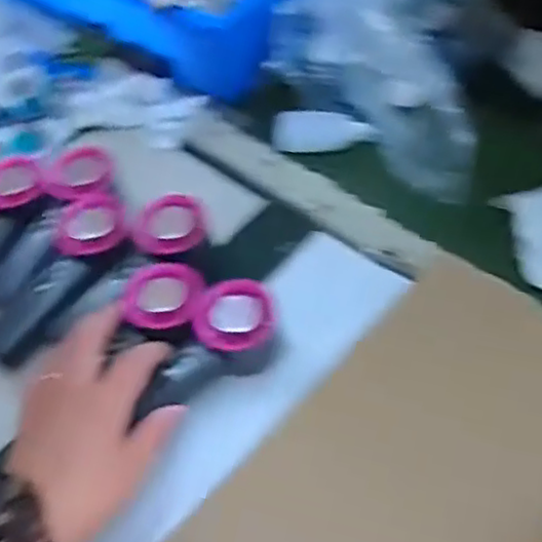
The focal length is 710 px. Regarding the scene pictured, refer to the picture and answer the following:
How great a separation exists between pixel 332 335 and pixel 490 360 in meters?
0.13

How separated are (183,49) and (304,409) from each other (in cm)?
38.9

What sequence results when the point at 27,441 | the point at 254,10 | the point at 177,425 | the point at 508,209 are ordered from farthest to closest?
the point at 254,10 → the point at 508,209 → the point at 177,425 → the point at 27,441

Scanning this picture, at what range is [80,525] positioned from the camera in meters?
0.40

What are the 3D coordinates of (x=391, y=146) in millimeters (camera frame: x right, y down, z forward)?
(111, -115, 675)

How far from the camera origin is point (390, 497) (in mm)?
557

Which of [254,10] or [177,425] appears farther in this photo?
[254,10]

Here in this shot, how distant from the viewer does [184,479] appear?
1.586 feet

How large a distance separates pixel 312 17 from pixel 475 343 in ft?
1.12

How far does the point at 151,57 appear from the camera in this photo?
73.7cm

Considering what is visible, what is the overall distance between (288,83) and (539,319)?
1.093 ft

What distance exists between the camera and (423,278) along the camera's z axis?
0.59 m

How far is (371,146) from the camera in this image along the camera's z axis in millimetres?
682

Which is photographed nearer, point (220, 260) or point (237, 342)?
point (237, 342)

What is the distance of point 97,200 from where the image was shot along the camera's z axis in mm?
593

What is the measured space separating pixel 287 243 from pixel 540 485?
269 millimetres

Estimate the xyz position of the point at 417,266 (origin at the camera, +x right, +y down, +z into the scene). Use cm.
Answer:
(11.8, -0.3, 58.7)

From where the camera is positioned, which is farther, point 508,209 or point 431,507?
point 508,209

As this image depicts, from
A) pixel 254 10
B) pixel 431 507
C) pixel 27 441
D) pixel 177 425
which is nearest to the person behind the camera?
pixel 27 441

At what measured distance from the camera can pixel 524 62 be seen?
0.73m

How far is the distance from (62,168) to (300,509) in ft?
1.14

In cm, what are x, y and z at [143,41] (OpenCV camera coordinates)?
(-13.5, -23.9, 74.4)

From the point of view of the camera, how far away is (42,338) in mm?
550
